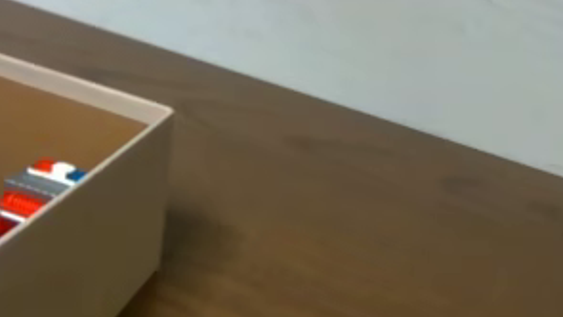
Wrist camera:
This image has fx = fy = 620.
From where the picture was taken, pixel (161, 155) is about 327 millimeters away.
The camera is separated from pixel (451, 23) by 555 millimeters.
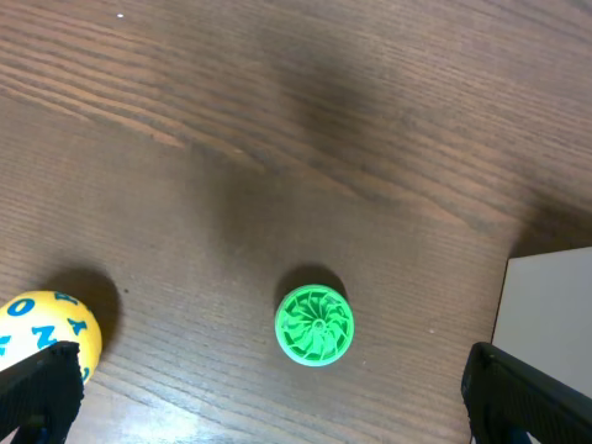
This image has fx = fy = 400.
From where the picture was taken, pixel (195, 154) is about 297 millimeters away.
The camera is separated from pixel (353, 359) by 286 millimeters.
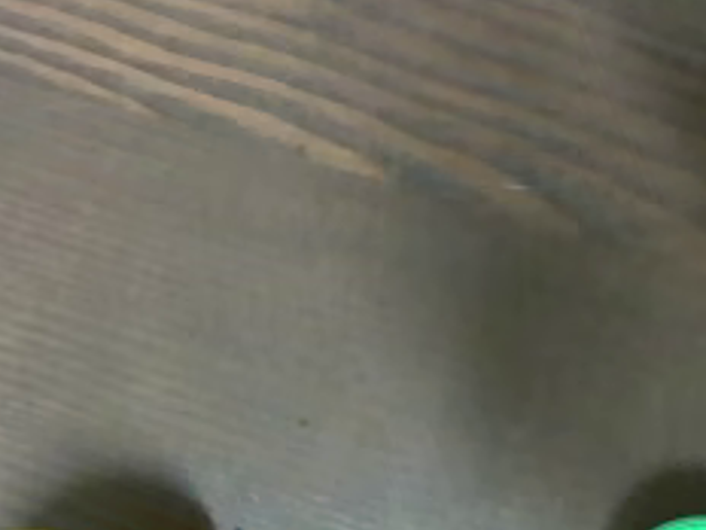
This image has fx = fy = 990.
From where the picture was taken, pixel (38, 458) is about 305 millimeters away.
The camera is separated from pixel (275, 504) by 290 millimeters.
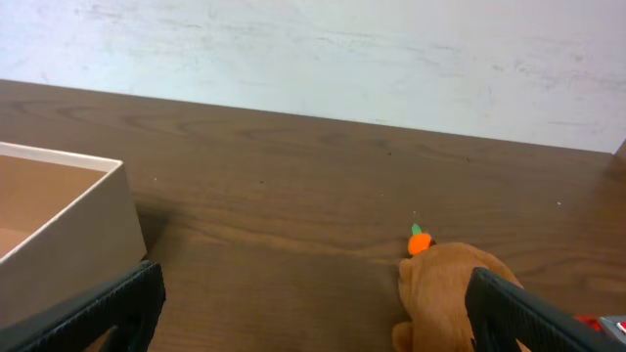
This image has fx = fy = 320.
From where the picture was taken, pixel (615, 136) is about 586 millimeters away.
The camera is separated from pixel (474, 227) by 376 millimeters.
